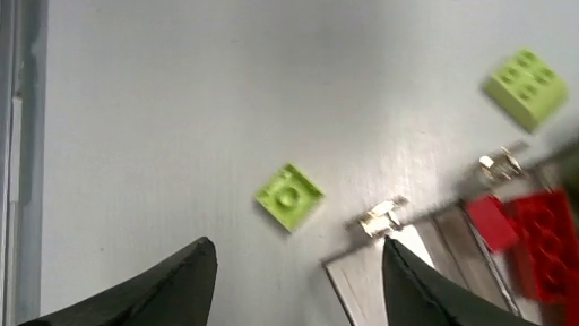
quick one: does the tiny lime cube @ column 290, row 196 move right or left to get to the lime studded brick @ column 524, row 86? right
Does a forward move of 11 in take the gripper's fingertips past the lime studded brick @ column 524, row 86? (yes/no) yes
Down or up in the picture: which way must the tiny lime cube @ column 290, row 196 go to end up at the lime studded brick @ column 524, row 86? up
